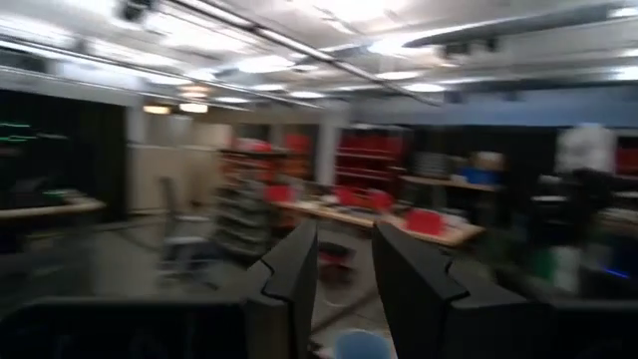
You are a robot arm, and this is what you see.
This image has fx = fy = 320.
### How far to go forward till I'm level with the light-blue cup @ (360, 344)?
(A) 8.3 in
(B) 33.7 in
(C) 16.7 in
(A) 8.3 in

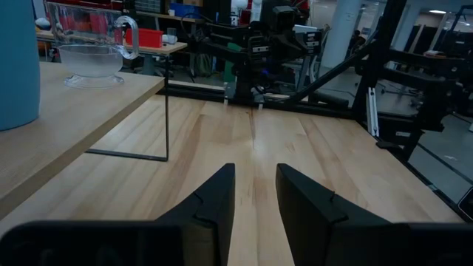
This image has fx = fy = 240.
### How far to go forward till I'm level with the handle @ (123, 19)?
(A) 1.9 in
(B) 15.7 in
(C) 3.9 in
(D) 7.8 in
(D) 7.8 in

